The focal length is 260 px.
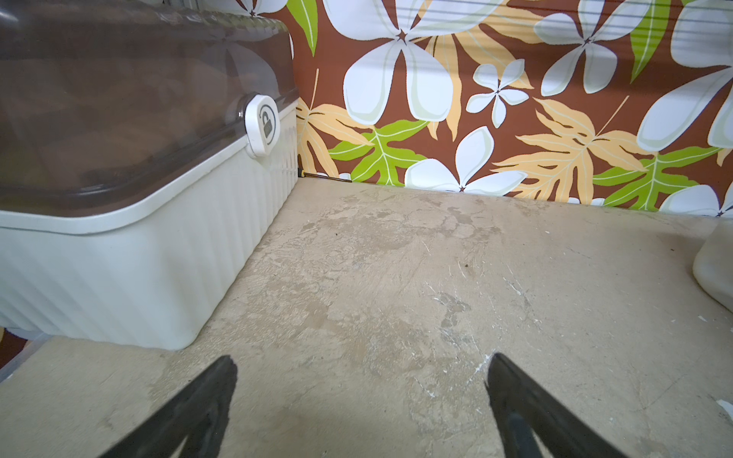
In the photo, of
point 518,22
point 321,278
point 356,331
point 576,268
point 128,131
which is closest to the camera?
point 128,131

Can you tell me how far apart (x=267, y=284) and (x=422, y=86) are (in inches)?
14.65

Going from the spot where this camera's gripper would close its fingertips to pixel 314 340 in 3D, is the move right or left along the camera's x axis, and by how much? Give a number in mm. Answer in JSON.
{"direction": "left", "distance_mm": 44}

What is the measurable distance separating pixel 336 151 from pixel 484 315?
1.198 feet

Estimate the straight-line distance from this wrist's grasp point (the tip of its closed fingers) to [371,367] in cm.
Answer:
13.1

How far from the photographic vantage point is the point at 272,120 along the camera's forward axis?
0.876 ft

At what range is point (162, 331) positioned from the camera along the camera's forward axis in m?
0.191

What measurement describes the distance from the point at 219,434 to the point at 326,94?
45.3 centimetres

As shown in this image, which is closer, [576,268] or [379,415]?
[379,415]

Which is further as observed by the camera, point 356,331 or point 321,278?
point 321,278

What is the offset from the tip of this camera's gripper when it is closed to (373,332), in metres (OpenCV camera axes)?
(0.008, 0.042, 0.141)

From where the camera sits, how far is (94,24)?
12.1cm

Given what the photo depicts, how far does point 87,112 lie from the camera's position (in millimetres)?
123

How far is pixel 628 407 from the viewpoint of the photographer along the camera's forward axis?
20.0 cm

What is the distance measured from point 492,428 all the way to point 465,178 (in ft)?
1.333

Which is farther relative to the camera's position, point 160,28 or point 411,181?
point 411,181

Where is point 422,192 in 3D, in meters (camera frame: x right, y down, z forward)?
(0.105, -0.056, 0.465)

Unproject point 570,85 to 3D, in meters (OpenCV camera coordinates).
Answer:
(0.330, -0.209, 0.410)

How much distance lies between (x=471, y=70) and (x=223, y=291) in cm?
45.2

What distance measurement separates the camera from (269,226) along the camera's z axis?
13.85 inches

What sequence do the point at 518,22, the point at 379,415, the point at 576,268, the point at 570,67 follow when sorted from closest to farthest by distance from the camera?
the point at 379,415, the point at 576,268, the point at 518,22, the point at 570,67

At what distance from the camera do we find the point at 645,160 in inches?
18.17

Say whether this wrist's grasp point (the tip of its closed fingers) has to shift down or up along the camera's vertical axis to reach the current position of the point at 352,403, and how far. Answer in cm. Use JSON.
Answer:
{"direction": "down", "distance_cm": 7.3}

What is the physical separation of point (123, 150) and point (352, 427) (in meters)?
0.214

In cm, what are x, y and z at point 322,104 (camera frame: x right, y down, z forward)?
(-7.2, -20.0, 45.2)

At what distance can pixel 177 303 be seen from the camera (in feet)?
0.617

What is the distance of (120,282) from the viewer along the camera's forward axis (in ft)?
0.517
